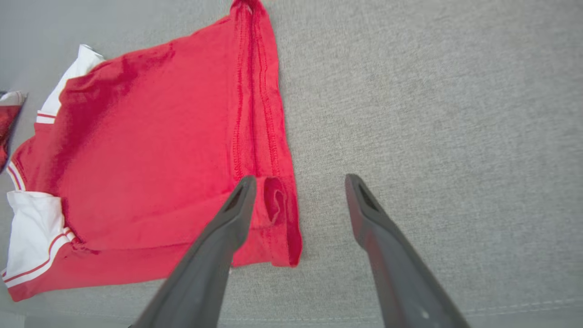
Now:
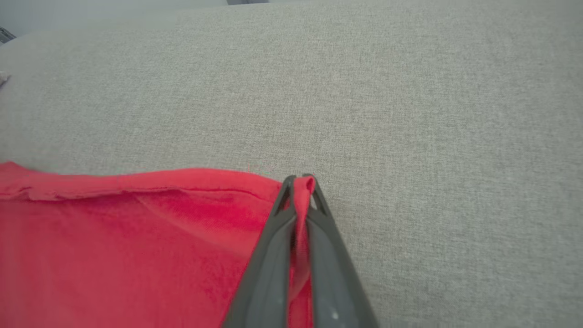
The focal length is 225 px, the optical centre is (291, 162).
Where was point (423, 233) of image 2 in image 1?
[328, 27]
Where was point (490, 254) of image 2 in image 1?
[376, 17]
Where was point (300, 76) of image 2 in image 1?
out of view
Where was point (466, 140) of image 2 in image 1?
out of view
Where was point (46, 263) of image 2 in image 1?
[98, 168]
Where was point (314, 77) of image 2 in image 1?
out of view
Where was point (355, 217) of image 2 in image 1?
[281, 39]
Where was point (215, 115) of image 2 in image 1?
[176, 32]
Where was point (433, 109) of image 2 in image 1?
out of view
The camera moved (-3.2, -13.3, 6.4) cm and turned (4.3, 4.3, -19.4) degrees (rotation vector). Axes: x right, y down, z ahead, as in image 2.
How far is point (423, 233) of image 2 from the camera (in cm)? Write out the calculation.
In image 1: (328, 27)
Lens distortion: small
Corrected for the turn = (328, 27) rotated by (-4.3, -4.3, 19.4) degrees = (348, 66)
Parallax in y = 66 - 233 = -167 px
Pixels from centre = 66 - 162 = -96 px
Depth = (focal length * move down - pixels from centre * move ahead) / parallax = (225 * (-13.3) - (-96) * 6.4) / (-167) = (-2992.5 - (-614.4)) / (-167) = -2378.1 / (-167) = 14.2 cm
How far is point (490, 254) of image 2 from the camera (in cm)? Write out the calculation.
In image 1: (376, 17)
Lens distortion: too large to triangulate
Depth ≈ 13.1 cm
